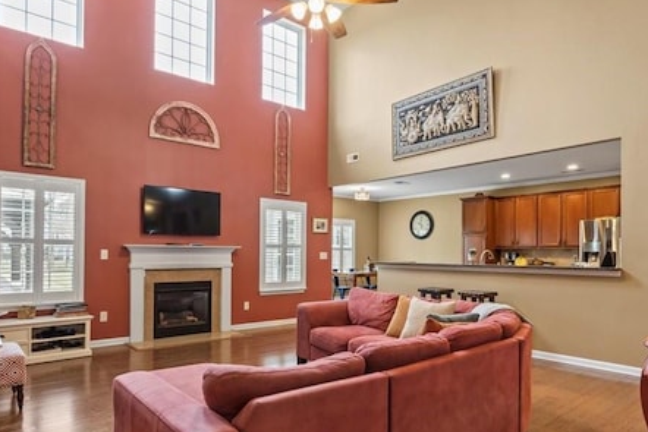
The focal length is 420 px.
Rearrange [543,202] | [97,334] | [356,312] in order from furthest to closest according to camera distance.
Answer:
[543,202] > [97,334] > [356,312]

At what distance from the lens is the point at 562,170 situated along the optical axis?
667 centimetres

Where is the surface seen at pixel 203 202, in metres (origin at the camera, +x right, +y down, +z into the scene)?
(-1.81, -0.18, 6.30)

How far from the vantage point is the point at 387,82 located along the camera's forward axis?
23.2ft

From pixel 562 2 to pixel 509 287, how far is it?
3.39 metres

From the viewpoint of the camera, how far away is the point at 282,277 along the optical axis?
283 inches

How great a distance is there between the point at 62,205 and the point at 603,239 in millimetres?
7090

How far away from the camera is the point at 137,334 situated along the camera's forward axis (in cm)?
547

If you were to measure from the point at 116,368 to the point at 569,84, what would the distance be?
588cm

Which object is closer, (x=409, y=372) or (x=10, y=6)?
(x=409, y=372)

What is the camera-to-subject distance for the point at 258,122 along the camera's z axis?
7.10 metres

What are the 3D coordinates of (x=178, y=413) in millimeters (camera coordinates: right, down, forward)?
(-507, 691, 1406)

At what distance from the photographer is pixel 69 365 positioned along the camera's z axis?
4441 mm

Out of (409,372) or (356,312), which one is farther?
(356,312)

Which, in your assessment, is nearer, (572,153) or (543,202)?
(572,153)

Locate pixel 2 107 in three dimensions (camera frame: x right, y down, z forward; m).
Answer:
(-3.68, -1.22, 4.90)

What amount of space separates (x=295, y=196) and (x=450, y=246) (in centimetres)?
386

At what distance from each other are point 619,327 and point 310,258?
15.4ft

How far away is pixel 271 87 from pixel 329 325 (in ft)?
15.3

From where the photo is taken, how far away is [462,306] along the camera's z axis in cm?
347

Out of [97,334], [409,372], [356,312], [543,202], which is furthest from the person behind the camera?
[543,202]

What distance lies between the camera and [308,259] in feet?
24.8

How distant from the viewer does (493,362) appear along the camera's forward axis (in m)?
2.27
